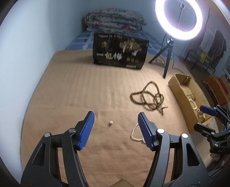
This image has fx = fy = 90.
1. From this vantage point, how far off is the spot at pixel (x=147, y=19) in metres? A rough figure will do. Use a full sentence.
The photo places the spot at pixel (x=147, y=19) at a depth of 1.11 m.
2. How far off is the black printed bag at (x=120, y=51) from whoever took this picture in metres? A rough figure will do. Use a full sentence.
The range from the camera to the black printed bag at (x=120, y=51) is 0.36 m.
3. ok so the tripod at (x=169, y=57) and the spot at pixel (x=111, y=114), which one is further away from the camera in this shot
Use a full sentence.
Of the tripod at (x=169, y=57) and the spot at pixel (x=111, y=114), the one farther from the camera is the tripod at (x=169, y=57).
